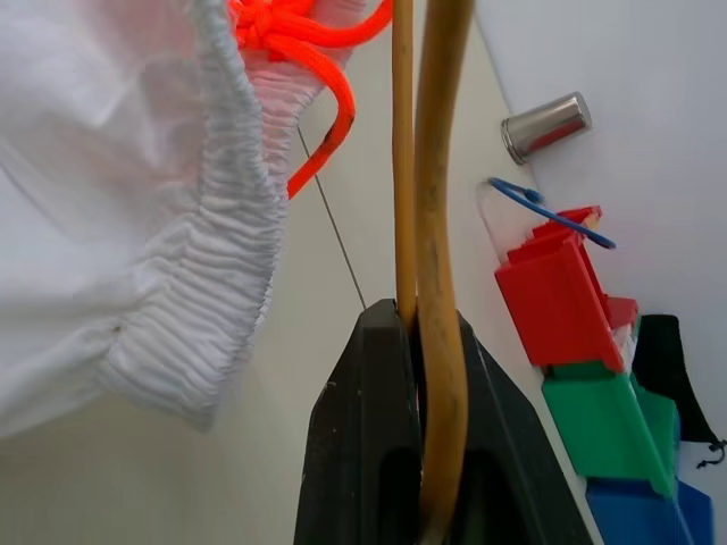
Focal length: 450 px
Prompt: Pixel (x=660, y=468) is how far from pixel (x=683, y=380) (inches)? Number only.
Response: 7

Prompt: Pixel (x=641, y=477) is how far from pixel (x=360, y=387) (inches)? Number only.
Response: 18

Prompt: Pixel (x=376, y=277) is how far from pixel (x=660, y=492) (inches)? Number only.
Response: 13

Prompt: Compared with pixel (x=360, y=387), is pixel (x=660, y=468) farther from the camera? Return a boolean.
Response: True

